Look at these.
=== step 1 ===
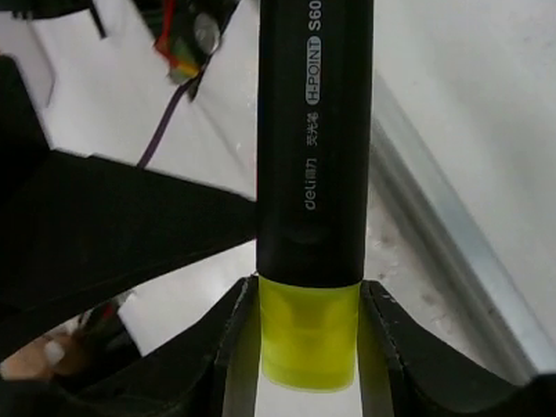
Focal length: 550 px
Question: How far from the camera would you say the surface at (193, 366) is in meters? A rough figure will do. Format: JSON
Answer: {"answer_m": 0.08}

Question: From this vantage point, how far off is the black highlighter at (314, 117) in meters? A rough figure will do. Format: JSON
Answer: {"answer_m": 0.12}

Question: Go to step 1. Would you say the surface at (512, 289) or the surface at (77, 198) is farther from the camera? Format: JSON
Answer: {"answer": "surface at (512, 289)"}

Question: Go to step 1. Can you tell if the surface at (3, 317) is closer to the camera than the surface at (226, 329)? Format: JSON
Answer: {"answer": false}

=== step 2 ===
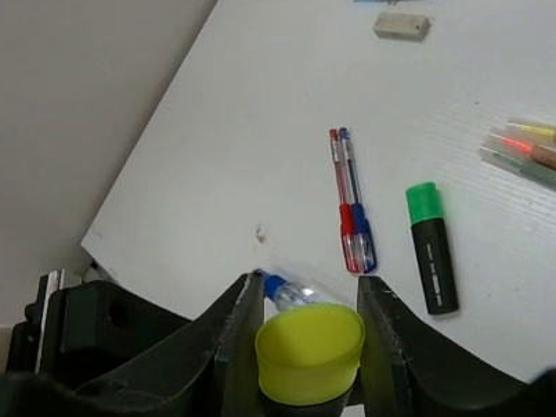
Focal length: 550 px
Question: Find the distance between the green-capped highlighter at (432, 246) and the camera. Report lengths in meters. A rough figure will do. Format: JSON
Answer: {"answer_m": 0.42}

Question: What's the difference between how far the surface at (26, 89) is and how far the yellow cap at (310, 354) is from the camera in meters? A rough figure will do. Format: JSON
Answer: {"answer_m": 0.53}

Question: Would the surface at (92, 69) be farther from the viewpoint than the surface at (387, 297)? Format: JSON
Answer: {"answer": true}

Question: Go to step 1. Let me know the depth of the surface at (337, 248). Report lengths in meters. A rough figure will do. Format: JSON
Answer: {"answer_m": 0.13}

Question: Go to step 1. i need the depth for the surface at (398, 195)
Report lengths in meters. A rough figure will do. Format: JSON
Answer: {"answer_m": 0.33}

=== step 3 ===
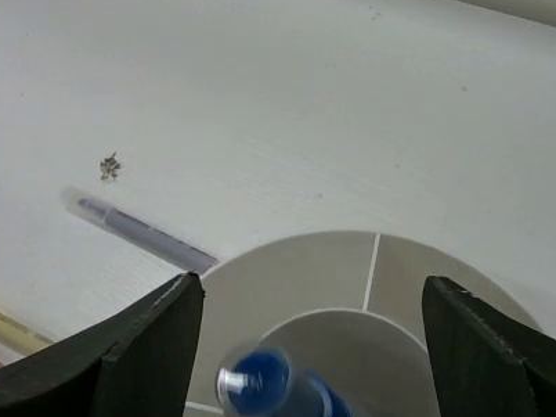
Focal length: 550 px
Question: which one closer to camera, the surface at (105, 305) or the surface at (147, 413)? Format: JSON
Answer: {"answer": "surface at (147, 413)"}

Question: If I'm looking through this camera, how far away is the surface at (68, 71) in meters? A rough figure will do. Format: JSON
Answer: {"answer_m": 0.43}

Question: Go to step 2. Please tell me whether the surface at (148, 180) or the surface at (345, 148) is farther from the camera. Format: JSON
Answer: {"answer": "surface at (148, 180)"}

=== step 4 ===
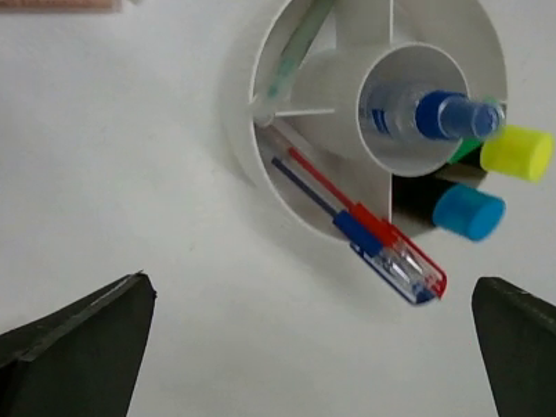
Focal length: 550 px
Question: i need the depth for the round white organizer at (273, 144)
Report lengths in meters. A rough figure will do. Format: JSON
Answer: {"answer_m": 0.31}

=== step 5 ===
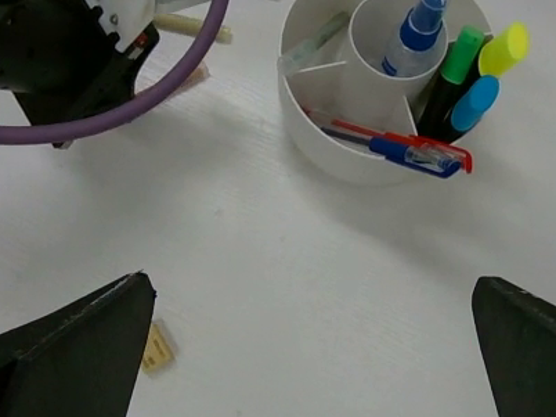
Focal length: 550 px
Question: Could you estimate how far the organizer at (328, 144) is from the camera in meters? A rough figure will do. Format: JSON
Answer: {"answer_m": 0.35}

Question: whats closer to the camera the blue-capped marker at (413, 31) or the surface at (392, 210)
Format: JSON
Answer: {"answer": "blue-capped marker at (413, 31)"}

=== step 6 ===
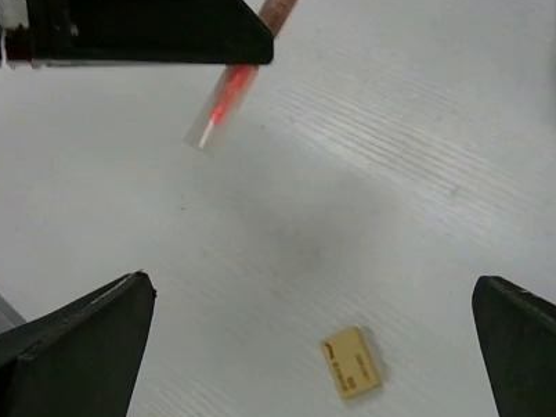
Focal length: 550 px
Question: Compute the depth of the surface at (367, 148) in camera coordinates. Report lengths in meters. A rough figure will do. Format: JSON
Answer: {"answer_m": 0.33}

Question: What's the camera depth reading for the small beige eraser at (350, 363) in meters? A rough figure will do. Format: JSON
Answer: {"answer_m": 0.28}

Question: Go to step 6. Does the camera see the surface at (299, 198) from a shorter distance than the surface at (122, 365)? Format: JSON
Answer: {"answer": false}

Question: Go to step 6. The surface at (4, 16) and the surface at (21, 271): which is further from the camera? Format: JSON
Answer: {"answer": "surface at (21, 271)"}

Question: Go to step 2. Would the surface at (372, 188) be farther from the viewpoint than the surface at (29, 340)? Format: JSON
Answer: {"answer": true}

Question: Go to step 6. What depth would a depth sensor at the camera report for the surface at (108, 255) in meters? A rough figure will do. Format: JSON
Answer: {"answer_m": 0.37}

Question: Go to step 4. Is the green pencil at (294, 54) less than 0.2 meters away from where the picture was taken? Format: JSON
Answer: {"answer": false}

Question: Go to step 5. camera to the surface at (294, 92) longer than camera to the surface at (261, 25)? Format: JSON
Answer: {"answer": false}

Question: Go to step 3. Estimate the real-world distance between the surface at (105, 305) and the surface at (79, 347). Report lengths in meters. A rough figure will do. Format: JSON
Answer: {"answer_m": 0.22}

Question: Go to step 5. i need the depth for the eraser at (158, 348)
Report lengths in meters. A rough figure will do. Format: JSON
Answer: {"answer_m": 0.39}

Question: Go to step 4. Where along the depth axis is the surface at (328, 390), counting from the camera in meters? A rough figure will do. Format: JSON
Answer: {"answer_m": 0.41}

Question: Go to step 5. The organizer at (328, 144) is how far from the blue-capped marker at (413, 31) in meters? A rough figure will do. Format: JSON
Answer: {"answer_m": 0.09}

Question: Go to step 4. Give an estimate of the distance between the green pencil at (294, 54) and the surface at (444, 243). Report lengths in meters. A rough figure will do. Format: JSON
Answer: {"answer_m": 0.21}

